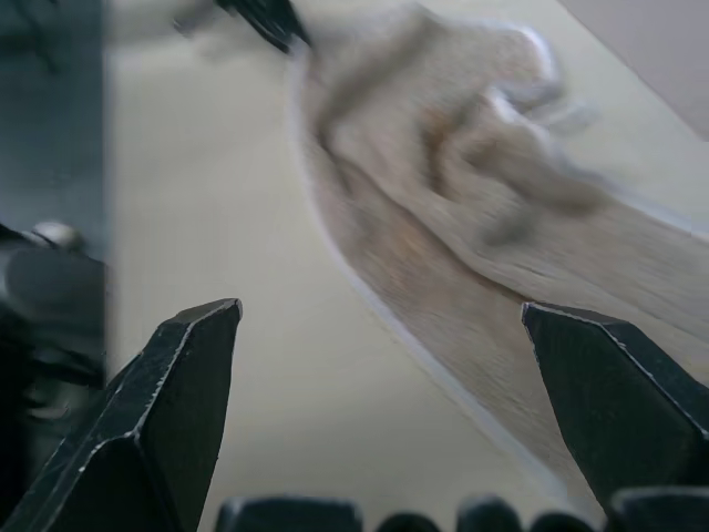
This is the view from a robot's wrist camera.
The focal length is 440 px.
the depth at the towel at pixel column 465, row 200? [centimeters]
~24.0 centimeters
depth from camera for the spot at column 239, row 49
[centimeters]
~31.9 centimeters
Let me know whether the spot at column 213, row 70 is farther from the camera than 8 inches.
Yes
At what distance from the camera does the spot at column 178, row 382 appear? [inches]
~2.6 inches
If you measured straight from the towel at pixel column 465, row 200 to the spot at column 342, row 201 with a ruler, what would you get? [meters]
~0.068 meters
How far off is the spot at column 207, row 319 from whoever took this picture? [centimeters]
~8.0 centimeters
